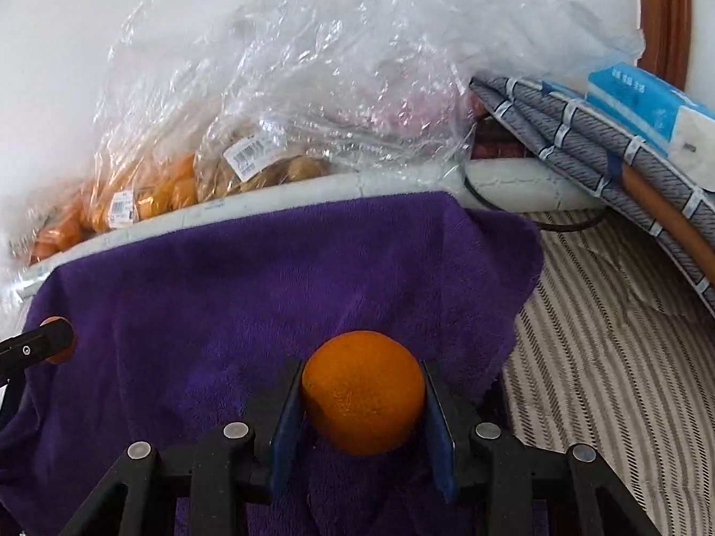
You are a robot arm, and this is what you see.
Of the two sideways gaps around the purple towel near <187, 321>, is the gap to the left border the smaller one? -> yes
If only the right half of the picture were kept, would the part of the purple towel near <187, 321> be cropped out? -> yes
